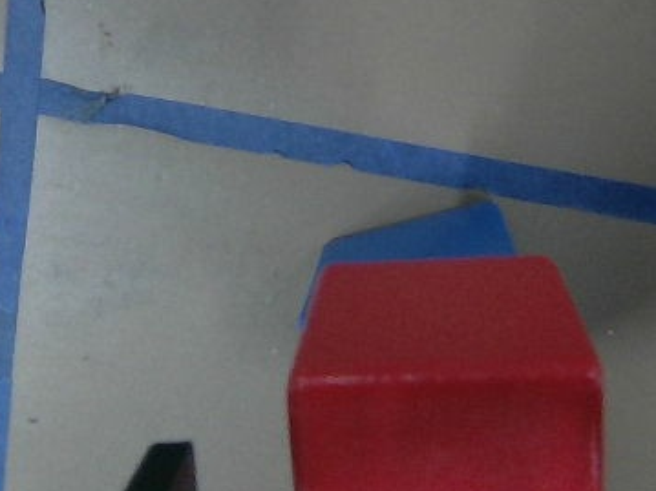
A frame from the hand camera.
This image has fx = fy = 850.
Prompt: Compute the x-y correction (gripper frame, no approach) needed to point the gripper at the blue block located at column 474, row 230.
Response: right: 0.009m, up: 0.033m

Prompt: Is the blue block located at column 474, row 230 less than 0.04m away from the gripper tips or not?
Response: no

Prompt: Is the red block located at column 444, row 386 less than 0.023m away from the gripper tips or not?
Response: no

